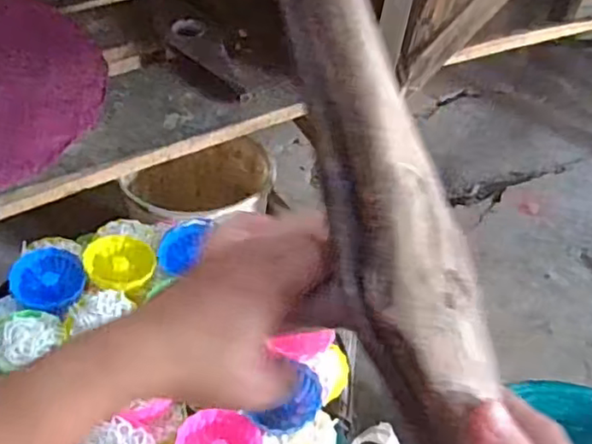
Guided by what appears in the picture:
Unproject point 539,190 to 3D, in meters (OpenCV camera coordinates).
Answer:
(0.505, -0.060, 1.359)

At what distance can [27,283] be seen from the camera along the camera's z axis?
528mm

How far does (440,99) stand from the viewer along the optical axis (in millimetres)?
1590

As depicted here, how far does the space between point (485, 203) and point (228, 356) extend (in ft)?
3.723

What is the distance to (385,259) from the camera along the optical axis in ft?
0.880

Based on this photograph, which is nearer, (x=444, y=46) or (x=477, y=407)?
(x=477, y=407)

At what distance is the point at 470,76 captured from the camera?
1.643m

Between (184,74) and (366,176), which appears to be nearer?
(366,176)

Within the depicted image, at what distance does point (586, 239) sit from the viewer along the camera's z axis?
1.259 meters

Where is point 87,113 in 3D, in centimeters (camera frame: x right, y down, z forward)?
(-22.5, -11.4, 67.0)

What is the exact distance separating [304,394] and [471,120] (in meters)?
1.190

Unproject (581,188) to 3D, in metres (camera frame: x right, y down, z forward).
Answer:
(0.596, -0.065, 1.374)

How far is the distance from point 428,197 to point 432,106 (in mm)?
1350

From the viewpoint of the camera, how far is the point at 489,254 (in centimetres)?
121.8

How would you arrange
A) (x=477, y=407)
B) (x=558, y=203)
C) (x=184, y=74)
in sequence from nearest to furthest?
(x=477, y=407)
(x=184, y=74)
(x=558, y=203)

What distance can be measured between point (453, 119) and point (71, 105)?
1071 mm

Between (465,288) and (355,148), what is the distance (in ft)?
0.266

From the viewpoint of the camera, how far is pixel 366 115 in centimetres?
27.2

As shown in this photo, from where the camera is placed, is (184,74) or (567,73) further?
(567,73)

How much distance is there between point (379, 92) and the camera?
0.900 feet

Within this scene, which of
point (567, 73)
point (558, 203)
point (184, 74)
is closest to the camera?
point (184, 74)

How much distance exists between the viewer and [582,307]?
1153 millimetres

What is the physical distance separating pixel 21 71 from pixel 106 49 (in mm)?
104
